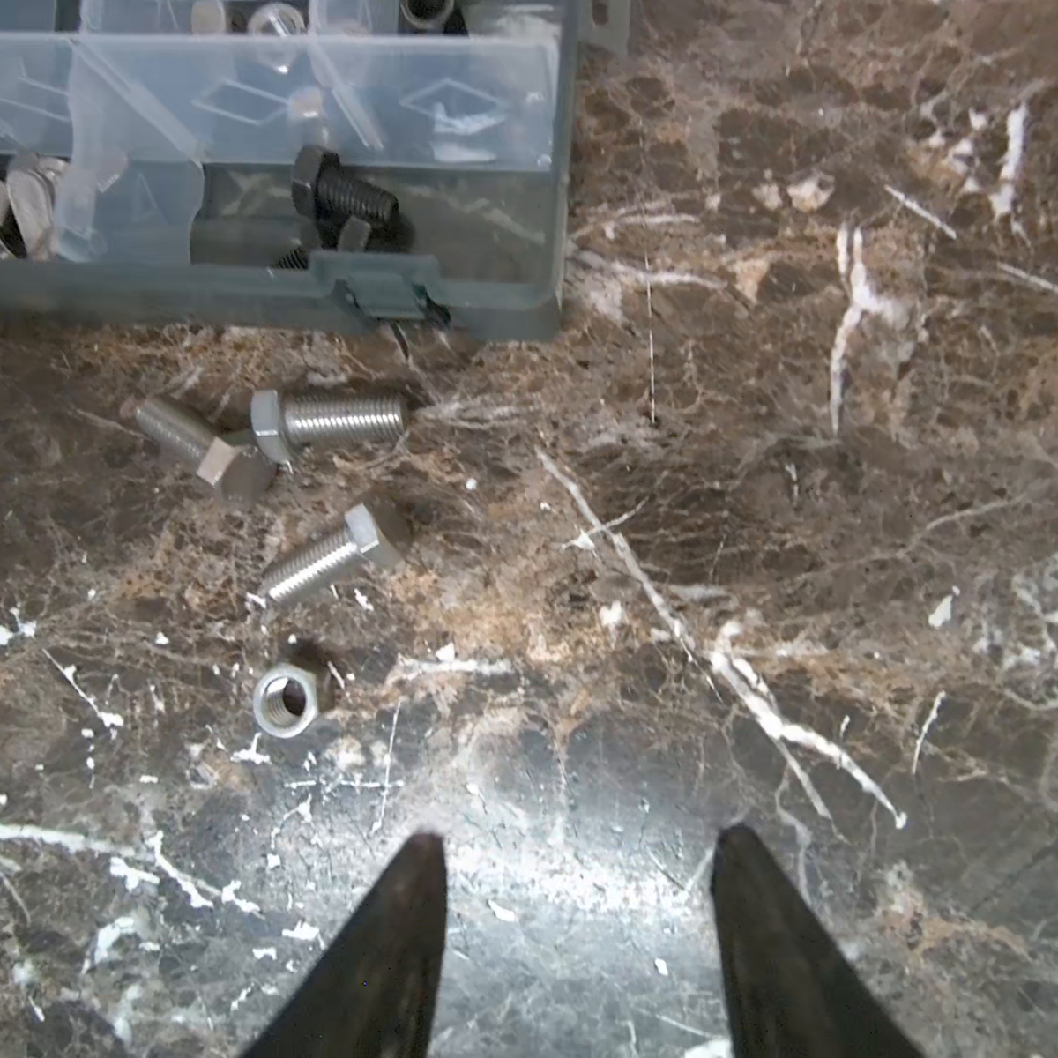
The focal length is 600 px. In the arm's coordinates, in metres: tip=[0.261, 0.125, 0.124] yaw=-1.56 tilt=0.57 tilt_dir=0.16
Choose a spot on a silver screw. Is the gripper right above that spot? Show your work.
Silver screw: at (373, 534)
Where the gripper would land: (611, 714)
Error right in the image ~ -0.077 m
Error up in the image ~ 0.058 m
Image right, in the arm's axes = (cos(yaw), sin(yaw)) = (cos(-1.56), sin(-1.56)) = (0.011, -1.000)
Image up, in the arm's axes = (-sin(yaw), cos(yaw)) = (1.000, 0.011)
Move = error right * image right + error up * image up = -0.077 * (0.011, -1.000) + 0.058 * (1.000, 0.011) = (0.057, 0.078) m
Target = tip + move = (0.261, 0.125) + (0.057, 0.078) = (0.318, 0.203) m
Distance to move = sqrt(0.057**2 + 0.078**2) = 0.097 m
Lined up (within 0.02 m)? 0.097 >= 0.02, so no
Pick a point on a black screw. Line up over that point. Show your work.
Black screw: at (326, 189)
Where the gripper would land: (611, 714)
Error right in the image ~ -0.101 m
Error up in the image ~ 0.172 m
Image right, in the arm's axes = (cos(yaw), sin(yaw)) = (cos(-1.56), sin(-1.56)) = (0.011, -1.000)
Image up, in the arm's axes = (-sin(yaw), cos(yaw)) = (1.000, 0.011)
Move = error right * image right + error up * image up = -0.101 * (0.011, -1.000) + 0.172 * (1.000, 0.011) = (0.171, 0.103) m
Target = tip + move = (0.261, 0.125) + (0.171, 0.103) = (0.432, 0.228) m
Distance to move = sqrt(0.171**2 + 0.103**2) = 0.200 m
Lined up before the move (within 0.02 m)? 0.200 >= 0.02, so no
